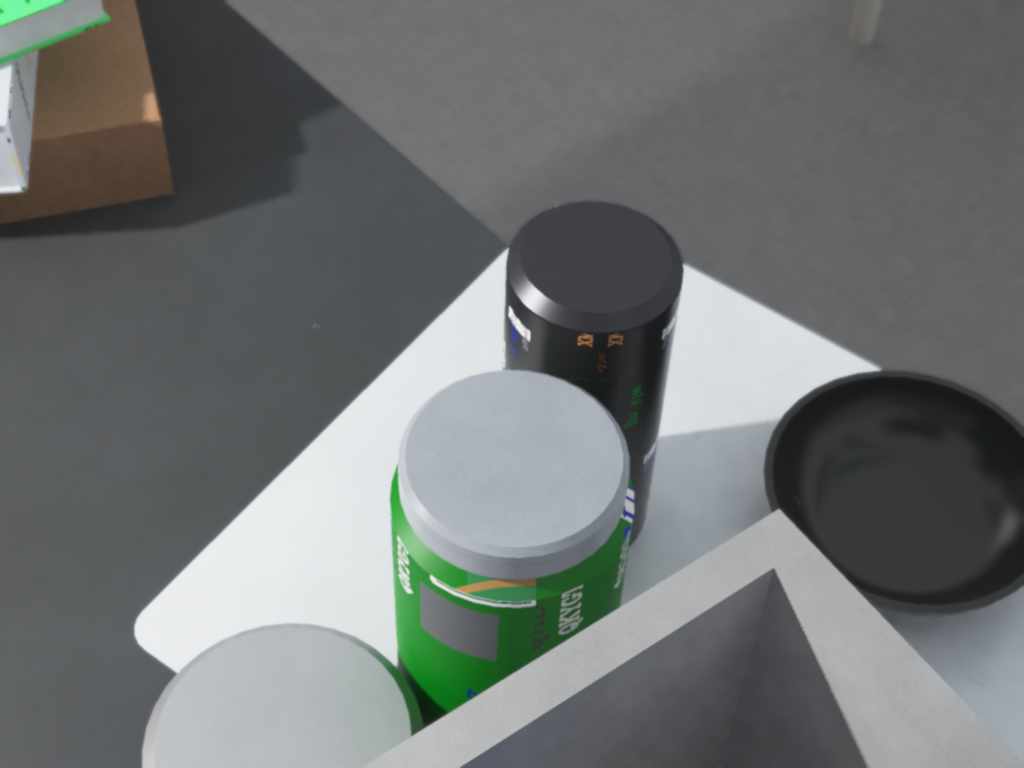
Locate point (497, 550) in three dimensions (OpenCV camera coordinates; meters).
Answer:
(-0.004, 0.045, 0.465)

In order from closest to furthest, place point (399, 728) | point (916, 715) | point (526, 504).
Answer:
point (916, 715)
point (526, 504)
point (399, 728)

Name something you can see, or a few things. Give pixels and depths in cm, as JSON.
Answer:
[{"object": "bowl", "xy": [905, 489], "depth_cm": 62.3}]

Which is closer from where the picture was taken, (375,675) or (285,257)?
(375,675)

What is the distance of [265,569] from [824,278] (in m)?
1.352

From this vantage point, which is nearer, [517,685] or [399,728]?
[517,685]

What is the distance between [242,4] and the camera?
2127mm

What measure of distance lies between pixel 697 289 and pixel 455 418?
0.718ft

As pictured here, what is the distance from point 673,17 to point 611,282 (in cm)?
168.9

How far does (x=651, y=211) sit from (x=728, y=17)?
35.3 centimetres

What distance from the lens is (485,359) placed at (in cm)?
66.1

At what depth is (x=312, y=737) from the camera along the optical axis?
522 millimetres

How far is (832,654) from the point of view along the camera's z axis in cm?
45.8

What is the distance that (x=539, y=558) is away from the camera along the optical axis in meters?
0.467

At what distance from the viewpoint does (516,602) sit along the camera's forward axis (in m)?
0.478

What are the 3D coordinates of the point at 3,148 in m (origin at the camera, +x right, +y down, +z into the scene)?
(-0.186, -0.086, 0.636)

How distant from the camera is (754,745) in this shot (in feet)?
1.729

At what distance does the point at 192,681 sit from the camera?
0.533m
